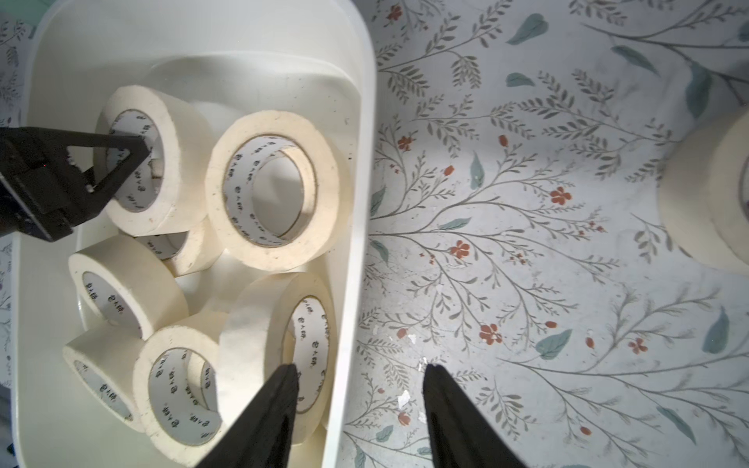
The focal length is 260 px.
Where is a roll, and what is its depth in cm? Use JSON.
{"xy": [266, 135], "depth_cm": 20.3}
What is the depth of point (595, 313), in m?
0.221
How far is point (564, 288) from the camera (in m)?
0.225
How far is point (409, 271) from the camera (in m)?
0.256
